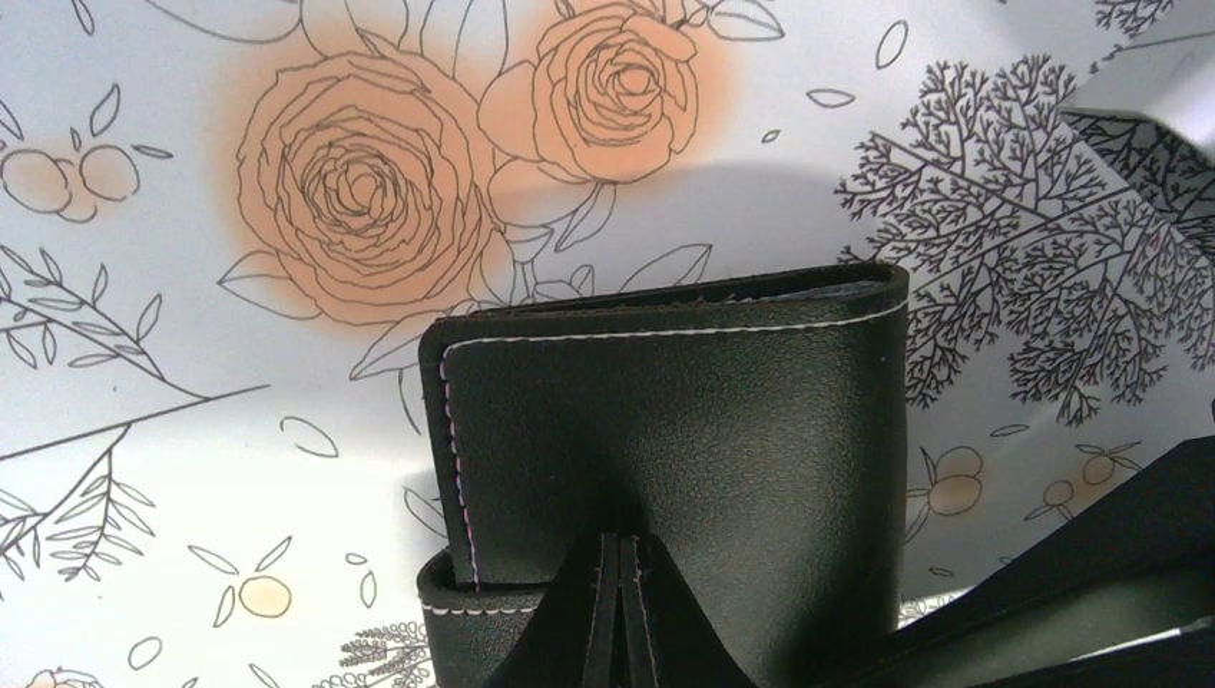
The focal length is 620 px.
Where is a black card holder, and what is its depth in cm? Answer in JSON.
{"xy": [685, 409], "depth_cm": 9.4}
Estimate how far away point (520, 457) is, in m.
0.094
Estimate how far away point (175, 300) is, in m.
0.098
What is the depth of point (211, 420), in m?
0.104
